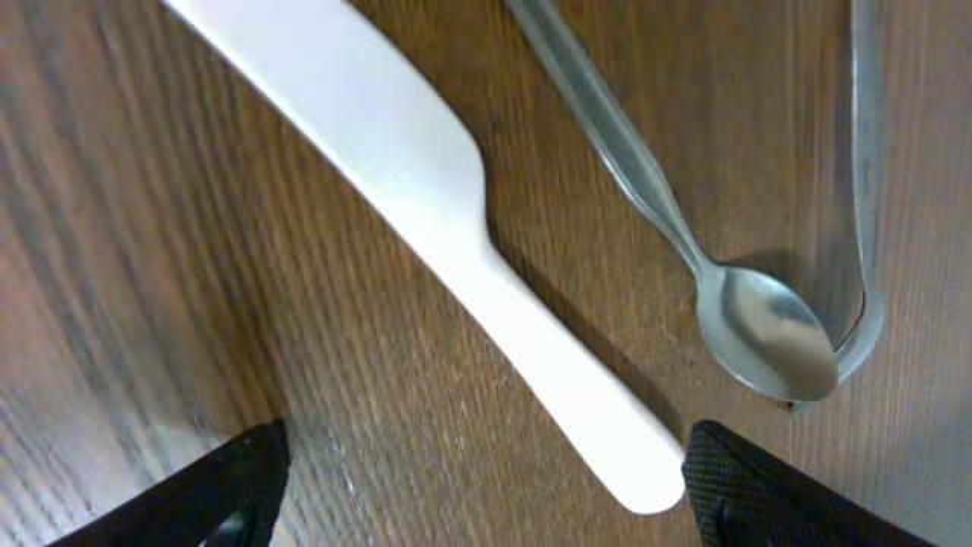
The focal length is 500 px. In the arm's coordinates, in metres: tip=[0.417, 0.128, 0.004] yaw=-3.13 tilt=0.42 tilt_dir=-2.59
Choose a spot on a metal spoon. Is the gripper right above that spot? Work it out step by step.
Metal spoon: at (769, 327)
Where the gripper would land: (455, 406)
Offset right in the image ~ 0.084 m
Offset up in the image ~ 0.012 m
Image right, in the arm's axes = (cos(yaw), sin(yaw)) = (cos(-3.13), sin(-3.13)) = (-1.000, -0.012)
Image up, in the arm's axes = (-sin(yaw), cos(yaw)) = (0.012, -1.000)
Move = offset right * image right + offset up * image up = 0.084 * (-1.000, -0.012) + 0.012 * (0.012, -1.000) = (-0.084, -0.013) m
Target = tip + move = (0.417, 0.128) + (-0.084, -0.013) = (0.333, 0.115) m
Distance to move = sqrt((-0.084)**2 + (-0.013)**2) = 0.085 m
Lined up (within 0.02 m)? 0.085 >= 0.02, so no
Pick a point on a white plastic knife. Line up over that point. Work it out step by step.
White plastic knife: at (439, 196)
Where the gripper would land: (455, 406)
Offset right in the image ~ -0.003 m
Offset up in the image ~ 0.047 m
Image right, in the arm's axes = (cos(yaw), sin(yaw)) = (cos(-3.13), sin(-3.13)) = (-1.000, -0.012)
Image up, in the arm's axes = (-sin(yaw), cos(yaw)) = (0.012, -1.000)
Move = offset right * image right + offset up * image up = -0.003 * (-1.000, -0.012) + 0.047 * (0.012, -1.000) = (0.004, -0.047) m
Target = tip + move = (0.417, 0.128) + (0.004, -0.047) = (0.421, 0.081) m
Distance to move = sqrt(0.004**2 + (-0.047)**2) = 0.047 m
Lined up already (within 0.02 m)? 0.047 >= 0.02, so no
